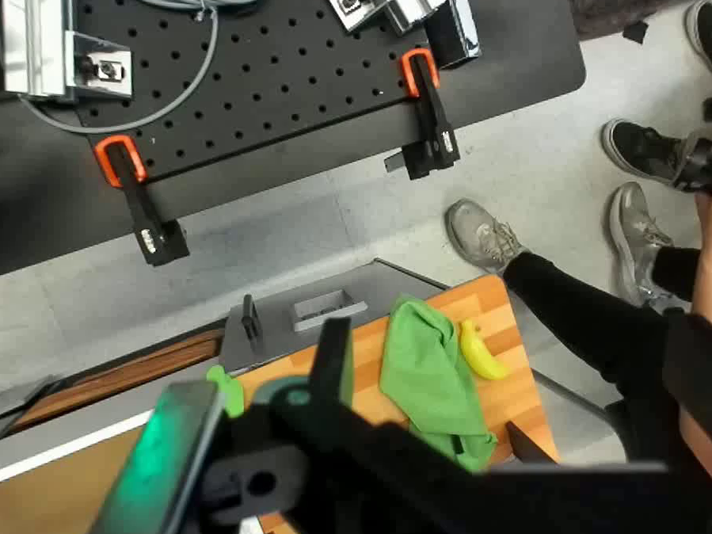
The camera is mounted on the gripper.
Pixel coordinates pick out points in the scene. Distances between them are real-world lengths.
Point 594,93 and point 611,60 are 0.09 meters apart.
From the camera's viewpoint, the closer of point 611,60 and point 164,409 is point 164,409.
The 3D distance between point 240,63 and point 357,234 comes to 0.80 meters.
